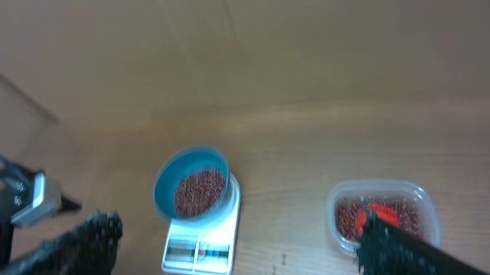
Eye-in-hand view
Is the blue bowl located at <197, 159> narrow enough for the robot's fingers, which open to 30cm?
Yes
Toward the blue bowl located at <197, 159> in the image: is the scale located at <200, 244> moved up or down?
up
